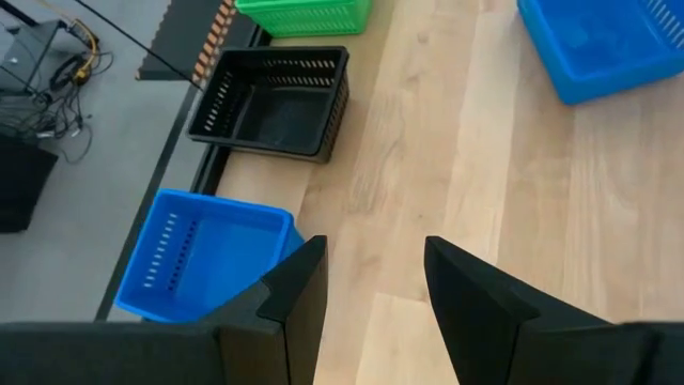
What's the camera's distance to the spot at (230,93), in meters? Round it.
Approximately 0.39m.
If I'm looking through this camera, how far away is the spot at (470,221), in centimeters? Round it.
Estimated at 30cm.
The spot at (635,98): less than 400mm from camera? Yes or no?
Yes.
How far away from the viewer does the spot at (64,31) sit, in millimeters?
Close to 2257mm.
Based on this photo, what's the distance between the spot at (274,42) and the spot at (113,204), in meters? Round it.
I get 1.59m.
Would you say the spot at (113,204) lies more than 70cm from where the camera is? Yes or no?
Yes.
